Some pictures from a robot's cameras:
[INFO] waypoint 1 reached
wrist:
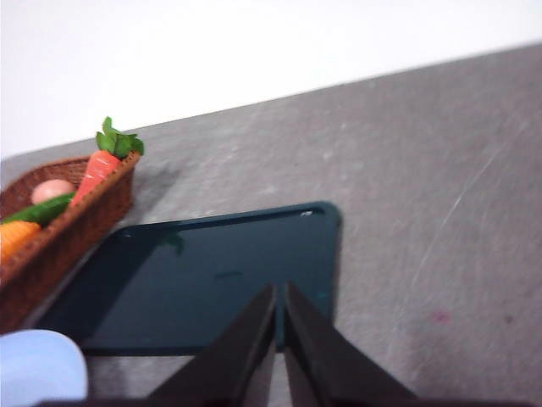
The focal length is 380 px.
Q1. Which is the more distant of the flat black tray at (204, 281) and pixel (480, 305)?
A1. flat black tray at (204, 281)

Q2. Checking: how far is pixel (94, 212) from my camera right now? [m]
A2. 0.426

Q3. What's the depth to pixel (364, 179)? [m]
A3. 0.404

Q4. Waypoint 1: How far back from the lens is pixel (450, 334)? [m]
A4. 0.234

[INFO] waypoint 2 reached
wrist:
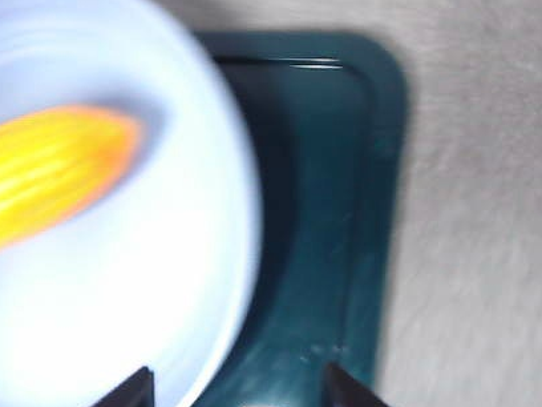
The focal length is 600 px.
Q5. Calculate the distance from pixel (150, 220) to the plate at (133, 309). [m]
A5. 0.037

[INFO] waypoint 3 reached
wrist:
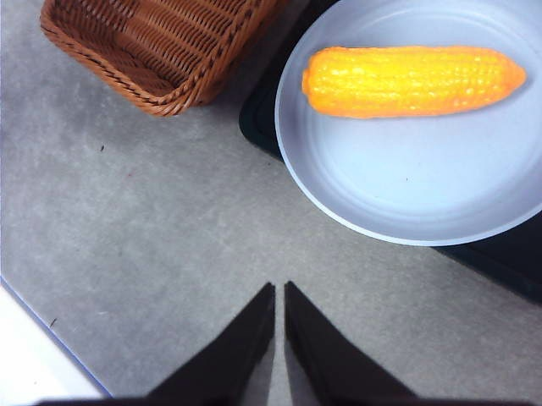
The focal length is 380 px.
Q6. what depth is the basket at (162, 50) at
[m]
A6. 0.355

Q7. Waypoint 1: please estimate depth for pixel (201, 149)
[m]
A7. 0.622

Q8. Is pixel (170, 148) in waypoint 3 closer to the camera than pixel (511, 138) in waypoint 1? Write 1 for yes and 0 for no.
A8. 1

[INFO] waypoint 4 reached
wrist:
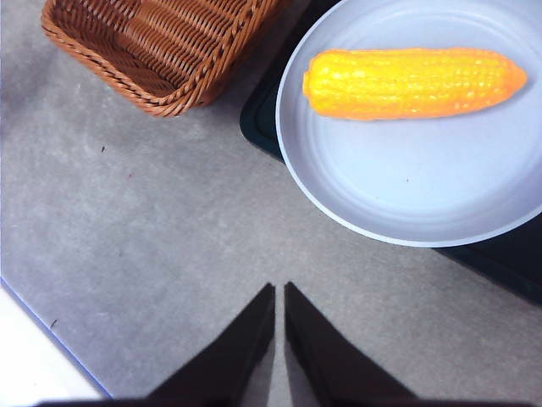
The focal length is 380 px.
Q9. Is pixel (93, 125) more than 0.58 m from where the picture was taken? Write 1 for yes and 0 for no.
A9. 0

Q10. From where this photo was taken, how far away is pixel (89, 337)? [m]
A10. 0.317

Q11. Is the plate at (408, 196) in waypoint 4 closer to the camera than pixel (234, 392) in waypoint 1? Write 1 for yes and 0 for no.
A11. 0

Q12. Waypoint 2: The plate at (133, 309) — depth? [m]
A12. 0.239

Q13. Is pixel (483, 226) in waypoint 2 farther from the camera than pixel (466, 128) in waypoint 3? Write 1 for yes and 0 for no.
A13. 0

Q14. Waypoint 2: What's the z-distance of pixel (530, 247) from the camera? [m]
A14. 0.211

